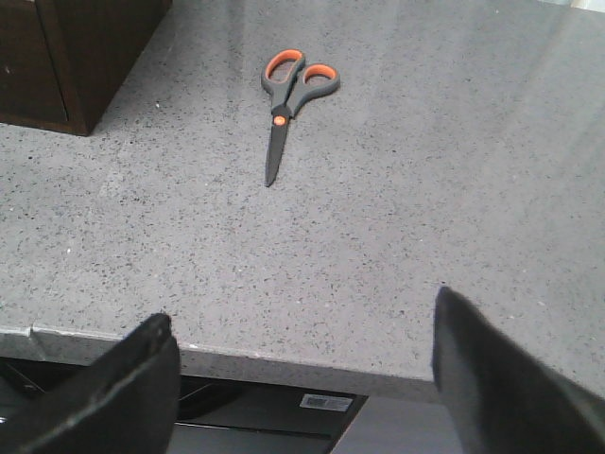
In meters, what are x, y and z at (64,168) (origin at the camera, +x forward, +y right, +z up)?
(0.363, -0.182, 0.036)

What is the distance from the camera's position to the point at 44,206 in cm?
33.8

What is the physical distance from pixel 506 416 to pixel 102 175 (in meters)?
0.347

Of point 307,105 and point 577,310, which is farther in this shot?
point 307,105

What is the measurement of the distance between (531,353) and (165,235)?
10.43 inches

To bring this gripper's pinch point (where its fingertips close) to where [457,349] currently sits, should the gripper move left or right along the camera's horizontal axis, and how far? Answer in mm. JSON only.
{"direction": "right", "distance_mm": 31}

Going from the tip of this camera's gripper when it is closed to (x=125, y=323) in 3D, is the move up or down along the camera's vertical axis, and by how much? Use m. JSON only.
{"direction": "down", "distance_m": 0.034}

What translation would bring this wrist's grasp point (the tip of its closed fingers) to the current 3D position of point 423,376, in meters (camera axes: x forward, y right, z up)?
(0.178, 0.075, -0.069)

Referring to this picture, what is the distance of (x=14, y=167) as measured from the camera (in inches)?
14.05

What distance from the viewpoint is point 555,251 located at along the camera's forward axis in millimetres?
378

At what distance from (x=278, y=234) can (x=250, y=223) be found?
2.3 centimetres

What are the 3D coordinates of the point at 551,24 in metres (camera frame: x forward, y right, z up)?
(0.664, 0.356, 0.271)

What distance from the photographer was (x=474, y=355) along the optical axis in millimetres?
92

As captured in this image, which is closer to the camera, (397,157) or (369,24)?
(397,157)

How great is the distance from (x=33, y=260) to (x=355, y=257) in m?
0.221

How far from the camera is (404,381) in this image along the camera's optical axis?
298mm

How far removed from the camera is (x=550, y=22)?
2.186 feet

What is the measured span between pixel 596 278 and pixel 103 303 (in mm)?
362

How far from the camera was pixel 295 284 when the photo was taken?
325mm

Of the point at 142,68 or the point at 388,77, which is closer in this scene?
the point at 142,68

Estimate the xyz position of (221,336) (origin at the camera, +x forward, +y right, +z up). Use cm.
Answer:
(29.3, -4.9, -7.5)

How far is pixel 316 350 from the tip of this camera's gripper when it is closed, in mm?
187

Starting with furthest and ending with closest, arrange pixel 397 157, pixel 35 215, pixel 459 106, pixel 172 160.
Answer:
pixel 459 106
pixel 397 157
pixel 172 160
pixel 35 215

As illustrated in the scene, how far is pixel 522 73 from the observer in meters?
0.560

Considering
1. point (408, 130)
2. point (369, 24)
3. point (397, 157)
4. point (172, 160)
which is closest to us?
point (172, 160)

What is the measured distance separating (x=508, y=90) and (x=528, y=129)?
69mm

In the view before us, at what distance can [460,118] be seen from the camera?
48.2 centimetres
